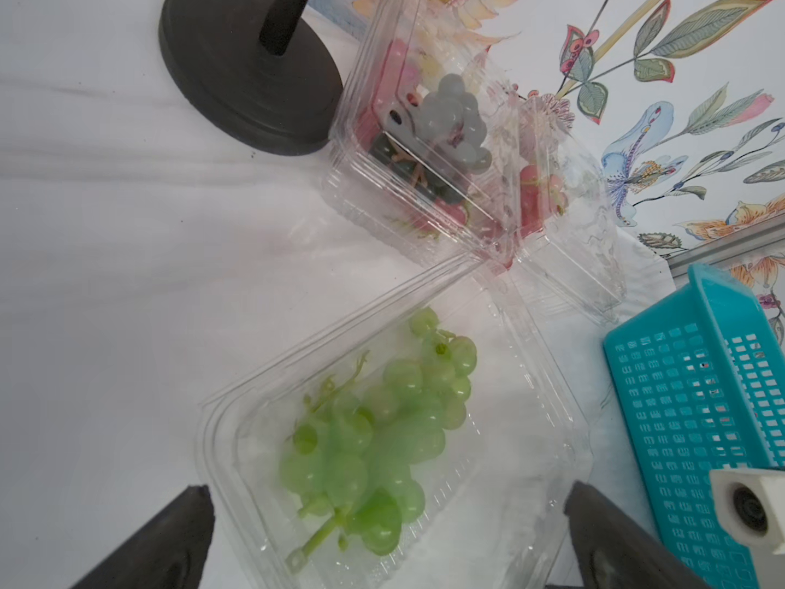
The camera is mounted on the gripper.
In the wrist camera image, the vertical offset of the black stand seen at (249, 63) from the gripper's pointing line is 10.6 cm up.
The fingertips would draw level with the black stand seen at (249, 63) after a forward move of 18.3 cm.
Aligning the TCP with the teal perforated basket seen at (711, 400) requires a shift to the right.
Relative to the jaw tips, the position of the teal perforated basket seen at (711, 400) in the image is higher.
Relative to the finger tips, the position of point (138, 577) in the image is lower.
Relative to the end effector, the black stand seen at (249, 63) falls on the left.
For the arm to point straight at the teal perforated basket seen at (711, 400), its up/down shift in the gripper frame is 11.8 cm down.
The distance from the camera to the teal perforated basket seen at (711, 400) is 30.2 cm.
